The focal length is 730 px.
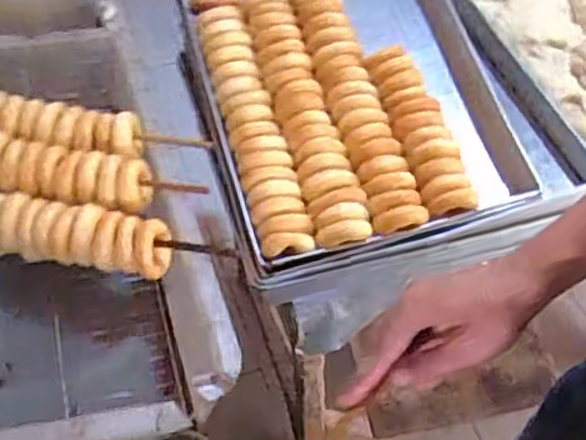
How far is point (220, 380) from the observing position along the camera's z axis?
29.83 inches

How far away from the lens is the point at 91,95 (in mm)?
1155

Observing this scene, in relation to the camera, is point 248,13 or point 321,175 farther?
point 248,13

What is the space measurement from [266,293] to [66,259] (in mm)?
247

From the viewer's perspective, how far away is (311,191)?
92.2 centimetres

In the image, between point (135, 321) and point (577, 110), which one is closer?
point (135, 321)

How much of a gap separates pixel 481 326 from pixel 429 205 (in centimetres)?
39.7

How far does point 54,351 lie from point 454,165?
55.1 centimetres

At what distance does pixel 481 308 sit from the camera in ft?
1.75

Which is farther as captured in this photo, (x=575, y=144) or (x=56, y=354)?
(x=575, y=144)

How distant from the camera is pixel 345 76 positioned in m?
1.02

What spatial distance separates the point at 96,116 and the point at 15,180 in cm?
13.3

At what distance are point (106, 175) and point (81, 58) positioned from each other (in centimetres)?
28.4

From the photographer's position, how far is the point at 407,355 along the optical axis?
0.56 meters

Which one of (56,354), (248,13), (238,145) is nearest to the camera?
(56,354)

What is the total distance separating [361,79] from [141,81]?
36.6 centimetres

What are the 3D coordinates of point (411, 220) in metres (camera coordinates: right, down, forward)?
(0.148, 0.001, 0.908)

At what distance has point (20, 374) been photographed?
0.84 m

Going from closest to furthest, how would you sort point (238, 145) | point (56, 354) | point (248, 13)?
1. point (56, 354)
2. point (238, 145)
3. point (248, 13)

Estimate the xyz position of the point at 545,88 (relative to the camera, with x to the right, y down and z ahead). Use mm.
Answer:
(366, -191, 1067)

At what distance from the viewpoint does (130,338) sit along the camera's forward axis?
2.931ft

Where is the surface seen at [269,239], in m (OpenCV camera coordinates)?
(-0.029, 0.024, 0.891)

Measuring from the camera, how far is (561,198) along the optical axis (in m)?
0.94
